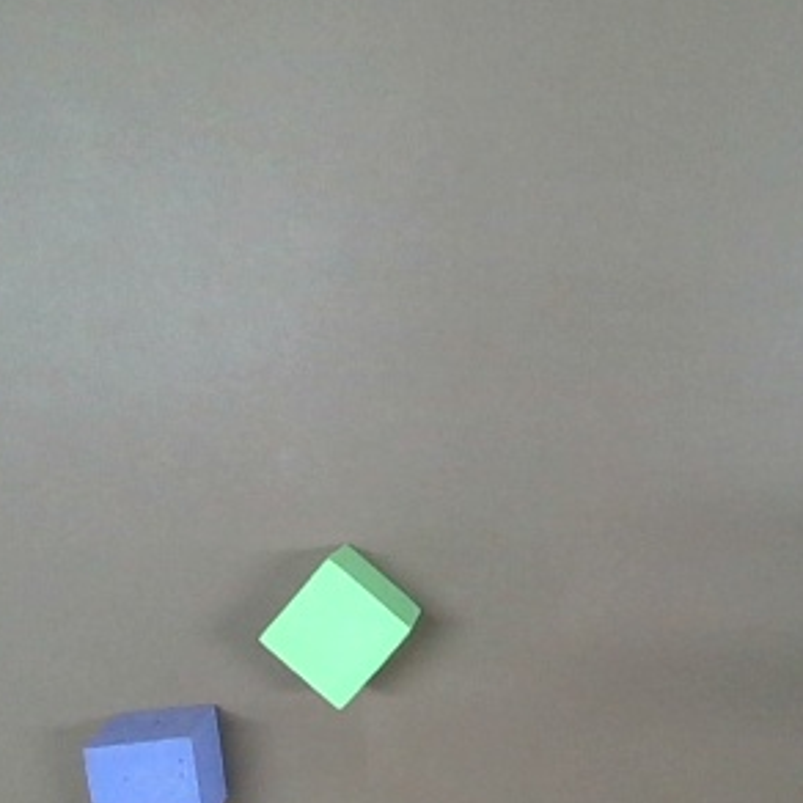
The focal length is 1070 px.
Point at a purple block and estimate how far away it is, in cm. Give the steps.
Location: (152, 763)
Edges: (90, 782), (221, 769)
Size in the image = sqrt((221 - 90)^2 + (782 - 769)^2) = 132 px
Real size ≈ 7.3 cm
Distance from the camera = focal length * real size / size in the image = 1070 * 7.3 / 132 = 59.2 cm
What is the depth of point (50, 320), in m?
0.615
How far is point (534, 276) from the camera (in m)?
0.606
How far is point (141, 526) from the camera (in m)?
0.633
